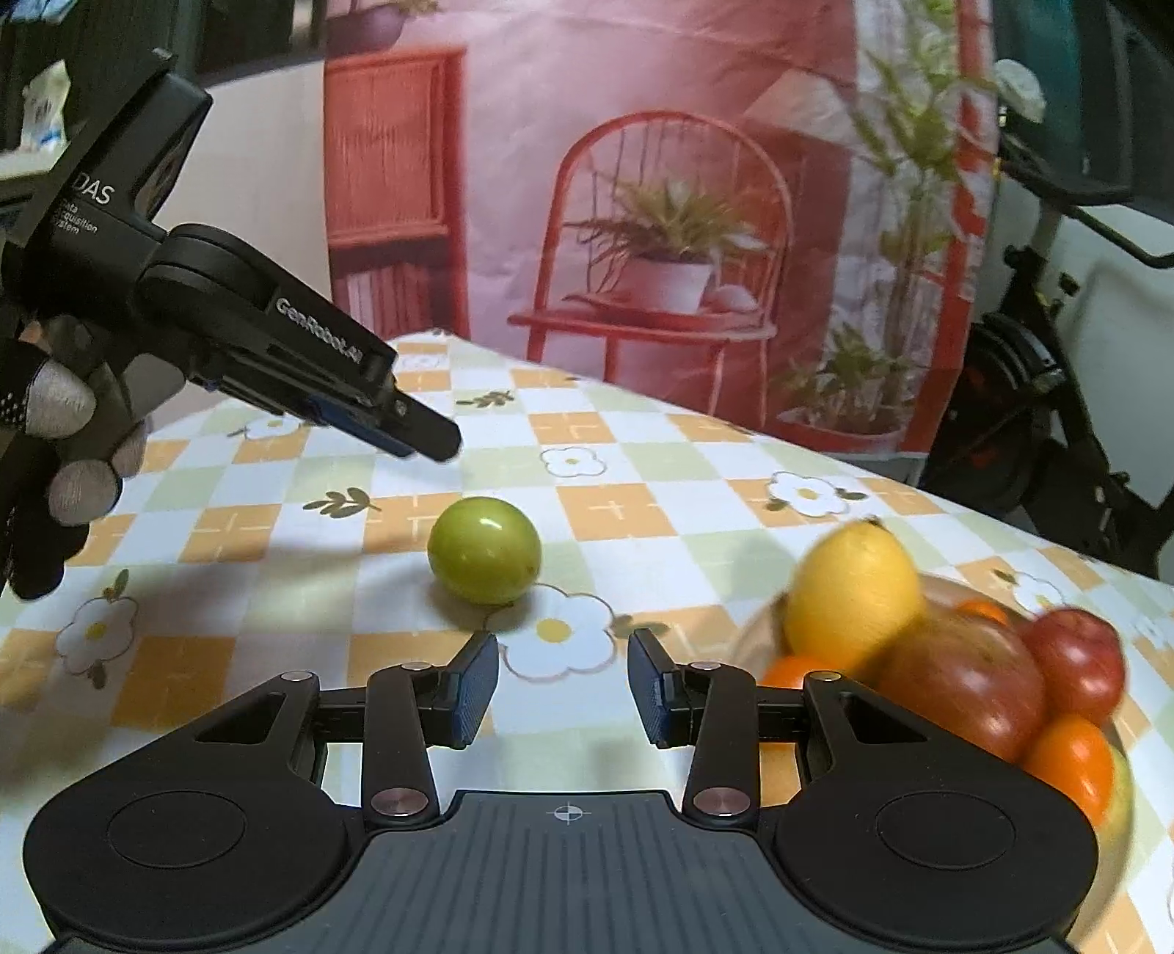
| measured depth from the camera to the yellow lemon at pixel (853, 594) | 168 millimetres |
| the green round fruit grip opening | 47 millimetres |
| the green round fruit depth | 213 millimetres |
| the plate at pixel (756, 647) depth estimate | 192 millimetres |
